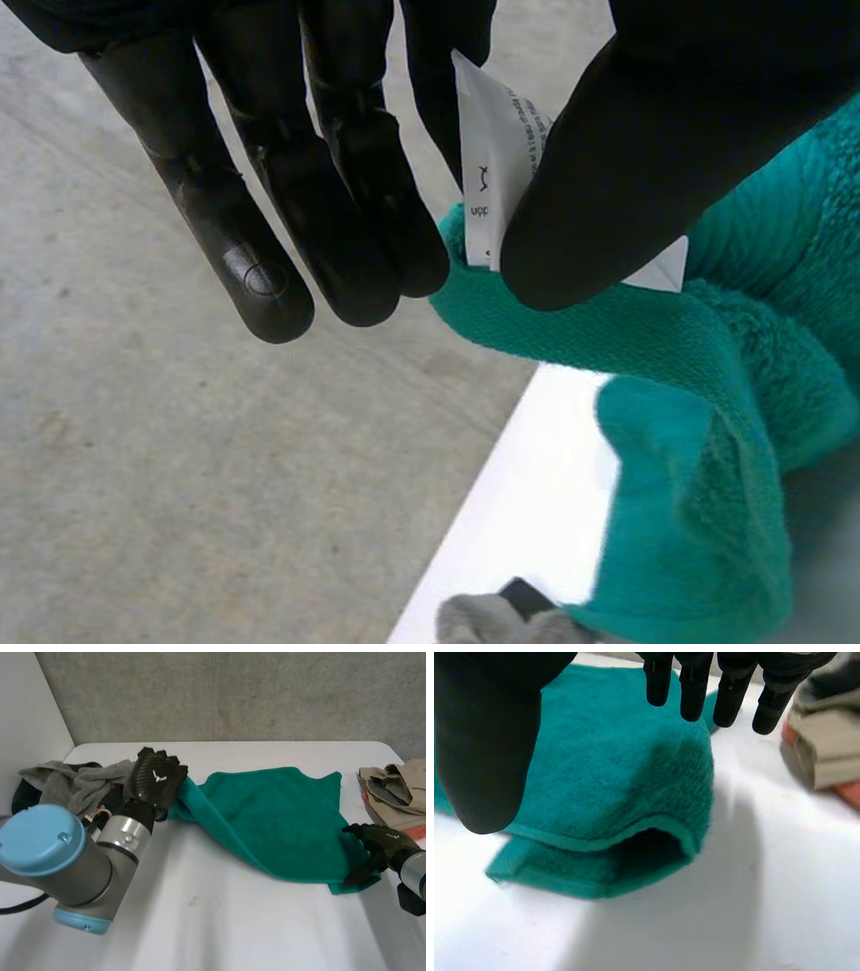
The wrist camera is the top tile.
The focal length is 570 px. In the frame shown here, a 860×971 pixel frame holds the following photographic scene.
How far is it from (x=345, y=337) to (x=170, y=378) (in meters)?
0.193

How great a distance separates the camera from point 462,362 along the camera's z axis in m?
0.686

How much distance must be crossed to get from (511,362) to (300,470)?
11.04 inches

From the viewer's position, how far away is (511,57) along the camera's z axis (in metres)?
0.790

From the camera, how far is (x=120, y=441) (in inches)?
22.52

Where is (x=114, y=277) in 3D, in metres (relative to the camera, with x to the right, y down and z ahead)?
(-0.340, -0.048, 0.601)

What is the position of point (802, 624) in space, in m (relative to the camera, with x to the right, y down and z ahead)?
(0.150, 0.122, 0.223)

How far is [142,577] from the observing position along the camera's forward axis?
55.4cm

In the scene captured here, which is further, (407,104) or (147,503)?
(407,104)

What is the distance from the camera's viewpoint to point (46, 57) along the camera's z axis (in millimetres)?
628

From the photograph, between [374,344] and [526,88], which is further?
[526,88]

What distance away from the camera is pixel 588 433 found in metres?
0.474

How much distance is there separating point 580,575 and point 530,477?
164 millimetres

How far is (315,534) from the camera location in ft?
1.985

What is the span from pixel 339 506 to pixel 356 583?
8.5 centimetres

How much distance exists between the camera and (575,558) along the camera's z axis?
380 mm

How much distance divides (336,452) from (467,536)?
0.553 ft

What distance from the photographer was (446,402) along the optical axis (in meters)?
0.672

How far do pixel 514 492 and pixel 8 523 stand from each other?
1.602 feet

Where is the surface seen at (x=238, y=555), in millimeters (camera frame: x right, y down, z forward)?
(-200, 245, 581)

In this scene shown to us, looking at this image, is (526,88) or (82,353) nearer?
(82,353)
